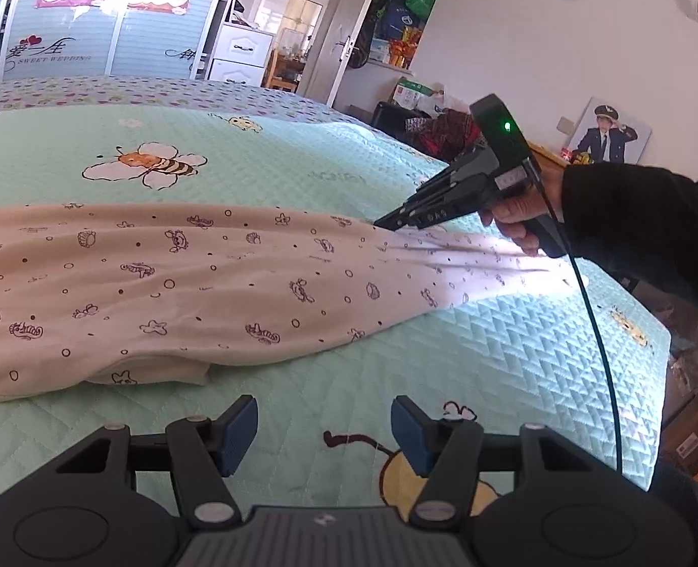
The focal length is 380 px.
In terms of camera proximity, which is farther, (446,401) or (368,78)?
(368,78)

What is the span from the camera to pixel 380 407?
196mm

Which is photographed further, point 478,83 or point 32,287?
point 478,83

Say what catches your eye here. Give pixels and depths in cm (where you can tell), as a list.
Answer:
- wardrobe (77,30)
- green bee-patterned bedspread (279,155): 56.8 cm
- cream garment (138,292): 18.9 cm

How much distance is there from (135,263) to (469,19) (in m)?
2.654

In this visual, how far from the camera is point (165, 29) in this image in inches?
62.95

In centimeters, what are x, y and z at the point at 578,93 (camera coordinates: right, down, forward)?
(125.6, -105.1, 156.5)

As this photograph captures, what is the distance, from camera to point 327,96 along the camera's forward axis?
248.4cm

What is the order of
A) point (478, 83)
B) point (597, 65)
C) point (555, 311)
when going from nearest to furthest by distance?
point (555, 311) → point (597, 65) → point (478, 83)

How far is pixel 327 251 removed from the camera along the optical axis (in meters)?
0.307

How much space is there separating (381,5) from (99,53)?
200.6cm

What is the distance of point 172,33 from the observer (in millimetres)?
1640

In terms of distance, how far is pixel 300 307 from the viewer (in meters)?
0.226

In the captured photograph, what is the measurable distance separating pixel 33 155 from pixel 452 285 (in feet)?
1.621

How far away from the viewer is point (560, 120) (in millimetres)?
1677

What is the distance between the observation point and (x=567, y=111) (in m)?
1.634

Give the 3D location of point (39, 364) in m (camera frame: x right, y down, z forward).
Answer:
(-0.134, 0.032, 0.119)

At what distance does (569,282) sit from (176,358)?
0.576 meters
